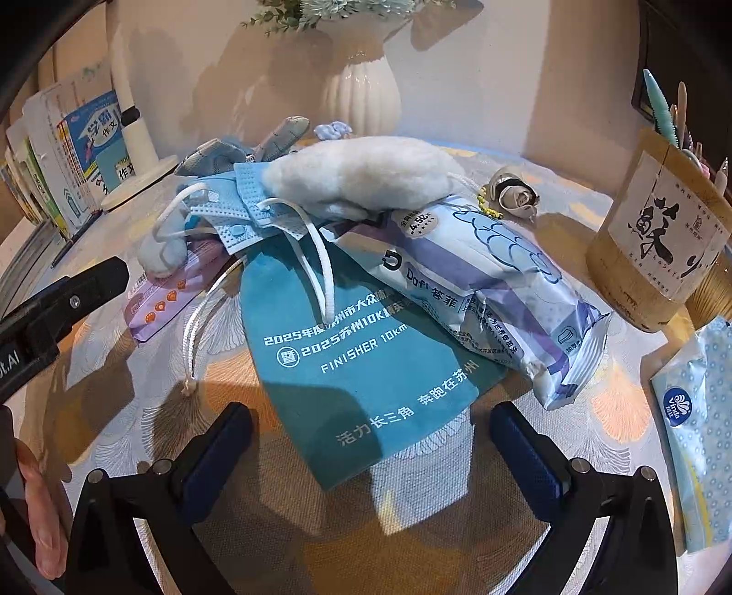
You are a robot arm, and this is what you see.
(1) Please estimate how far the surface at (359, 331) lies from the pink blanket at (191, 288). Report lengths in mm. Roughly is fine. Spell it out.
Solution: No pink blanket visible.
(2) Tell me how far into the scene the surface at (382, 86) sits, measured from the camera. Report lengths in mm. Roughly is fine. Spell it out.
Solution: Two hundred ten millimetres.
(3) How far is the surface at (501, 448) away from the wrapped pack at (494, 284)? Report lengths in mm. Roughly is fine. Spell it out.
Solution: Sixty-two millimetres.
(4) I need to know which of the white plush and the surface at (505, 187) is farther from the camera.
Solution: The surface at (505, 187).
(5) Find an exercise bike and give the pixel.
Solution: Exercise bike not found.
